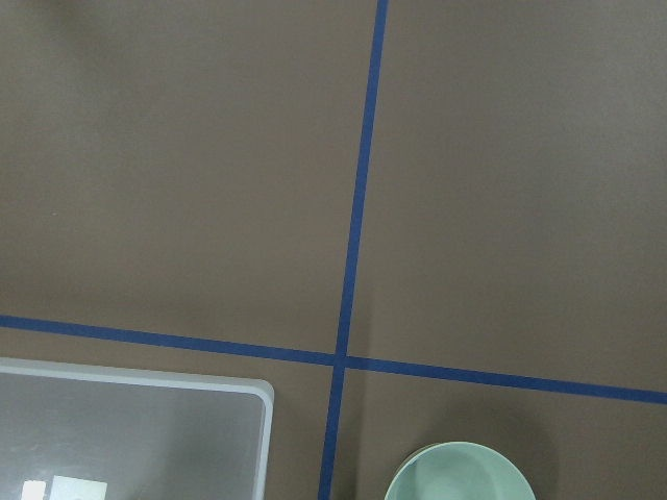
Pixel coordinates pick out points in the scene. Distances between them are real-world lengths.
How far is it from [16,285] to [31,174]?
0.100m

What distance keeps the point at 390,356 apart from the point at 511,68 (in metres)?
0.292

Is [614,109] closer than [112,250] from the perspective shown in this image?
No

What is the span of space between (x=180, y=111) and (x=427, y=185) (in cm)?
23.5

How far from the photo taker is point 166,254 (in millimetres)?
426

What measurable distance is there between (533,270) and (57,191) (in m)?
0.429

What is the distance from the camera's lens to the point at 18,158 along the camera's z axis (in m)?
0.435

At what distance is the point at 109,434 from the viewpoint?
0.404 metres

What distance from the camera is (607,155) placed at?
0.446 m

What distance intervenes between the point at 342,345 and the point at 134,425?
0.610 feet

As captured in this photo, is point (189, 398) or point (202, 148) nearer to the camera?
point (189, 398)

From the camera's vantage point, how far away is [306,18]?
0.459 meters

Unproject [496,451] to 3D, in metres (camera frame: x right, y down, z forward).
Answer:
(0.137, 0.168, 0.409)

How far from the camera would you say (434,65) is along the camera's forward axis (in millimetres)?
455

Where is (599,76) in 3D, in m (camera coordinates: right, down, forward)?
(0.251, -0.167, 0.457)

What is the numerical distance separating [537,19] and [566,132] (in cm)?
11.6

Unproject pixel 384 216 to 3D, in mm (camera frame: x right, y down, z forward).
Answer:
(45, -33, 434)

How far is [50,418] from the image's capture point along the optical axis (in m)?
0.405

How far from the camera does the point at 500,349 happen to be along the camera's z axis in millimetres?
421

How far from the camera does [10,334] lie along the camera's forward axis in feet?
1.358

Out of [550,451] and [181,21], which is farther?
[181,21]
